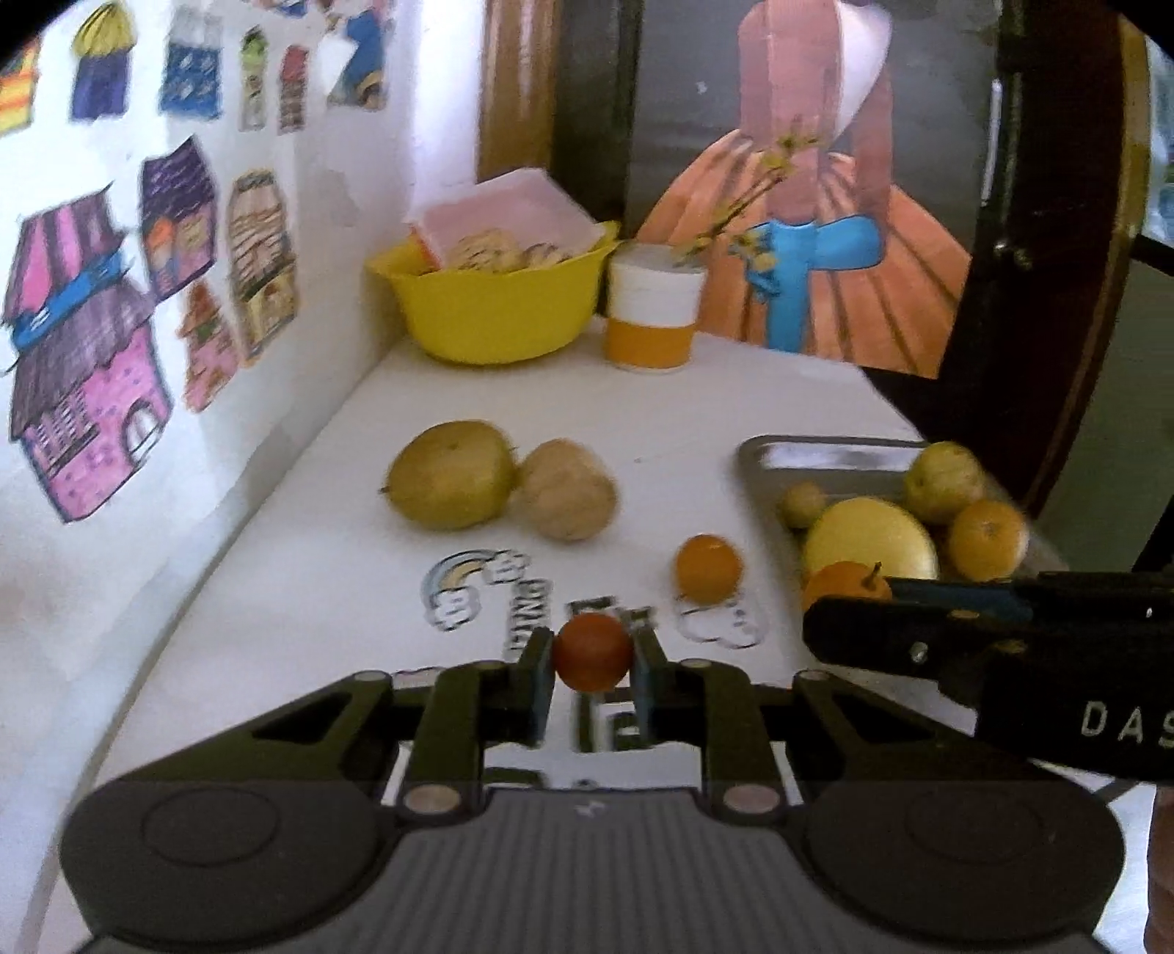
Q: between the orange-and-white jar and the small orange at pixel [706, 568] which is further from camera
A: the orange-and-white jar
Q: Judging by the image, how wide do you think the small orange at pixel [706, 568] is? No need to be exact. Spell it out.
A: three centimetres
Q: Camera distance of the yellow bowl? No need to be exact. Spell it out.
A: forty centimetres
